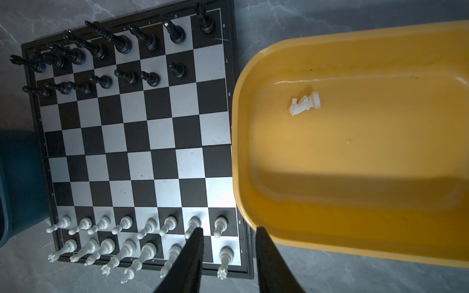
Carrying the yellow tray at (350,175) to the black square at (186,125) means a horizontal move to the left in the frame.
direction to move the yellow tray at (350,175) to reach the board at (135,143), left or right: left
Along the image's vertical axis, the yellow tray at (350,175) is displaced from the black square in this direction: down.
